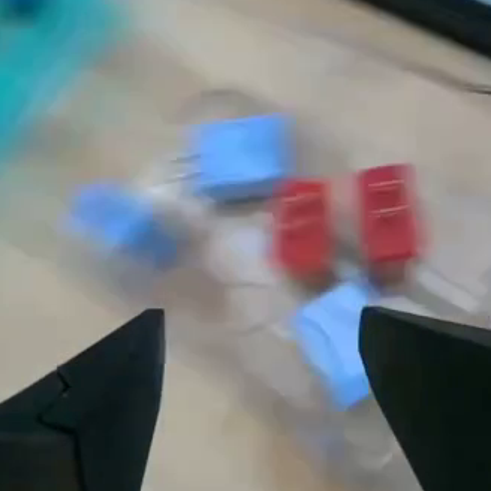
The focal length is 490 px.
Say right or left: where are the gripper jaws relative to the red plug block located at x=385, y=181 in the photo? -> left
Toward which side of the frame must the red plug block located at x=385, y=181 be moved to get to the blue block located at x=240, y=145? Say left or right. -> left
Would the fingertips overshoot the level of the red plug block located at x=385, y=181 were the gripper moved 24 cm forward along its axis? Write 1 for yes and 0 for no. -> 1
